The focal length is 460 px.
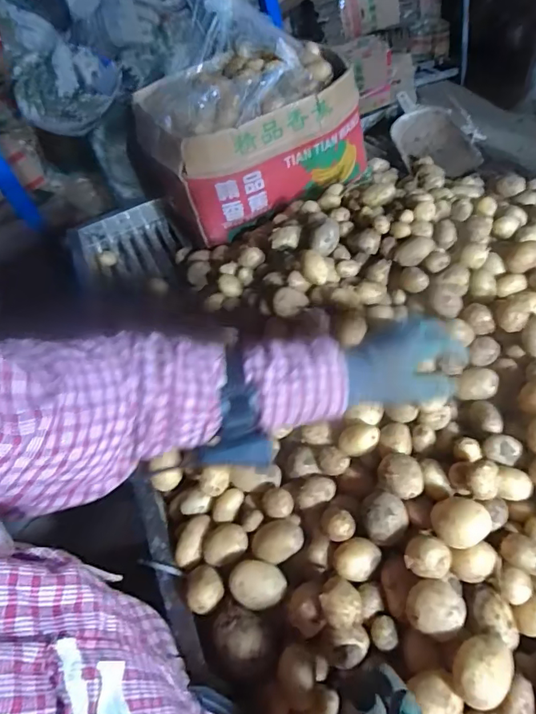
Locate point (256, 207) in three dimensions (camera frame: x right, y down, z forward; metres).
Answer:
(-0.019, -0.320, 0.940)

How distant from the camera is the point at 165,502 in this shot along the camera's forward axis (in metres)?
0.701

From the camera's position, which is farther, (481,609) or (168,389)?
(481,609)

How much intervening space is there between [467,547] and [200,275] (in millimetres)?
673

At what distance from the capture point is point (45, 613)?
26.9 cm

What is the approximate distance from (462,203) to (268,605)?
0.643 metres

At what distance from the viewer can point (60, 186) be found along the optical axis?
7.725 feet

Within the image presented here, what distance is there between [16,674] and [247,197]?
819 millimetres

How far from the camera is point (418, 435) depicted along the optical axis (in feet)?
1.901

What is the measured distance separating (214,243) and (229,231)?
0.043 meters

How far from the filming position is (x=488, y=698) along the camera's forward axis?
0.418m

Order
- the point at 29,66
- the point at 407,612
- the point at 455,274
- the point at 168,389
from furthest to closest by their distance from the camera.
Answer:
the point at 29,66
the point at 455,274
the point at 407,612
the point at 168,389

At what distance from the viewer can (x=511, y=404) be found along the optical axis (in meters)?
0.590

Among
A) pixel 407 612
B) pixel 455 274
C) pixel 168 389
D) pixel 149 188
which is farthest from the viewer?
pixel 149 188

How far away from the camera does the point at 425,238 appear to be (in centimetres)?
67.2

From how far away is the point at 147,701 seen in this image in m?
0.316

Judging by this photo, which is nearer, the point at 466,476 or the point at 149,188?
the point at 466,476

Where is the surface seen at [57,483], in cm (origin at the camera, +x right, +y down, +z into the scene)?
(-14.7, 8.7, 37.8)

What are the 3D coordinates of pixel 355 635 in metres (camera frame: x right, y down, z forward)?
(0.096, 0.277, 0.505)

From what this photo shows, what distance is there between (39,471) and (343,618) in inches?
12.81

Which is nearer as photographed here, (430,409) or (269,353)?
(269,353)

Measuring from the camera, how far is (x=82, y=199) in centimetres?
235.7

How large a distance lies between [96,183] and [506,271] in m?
2.229
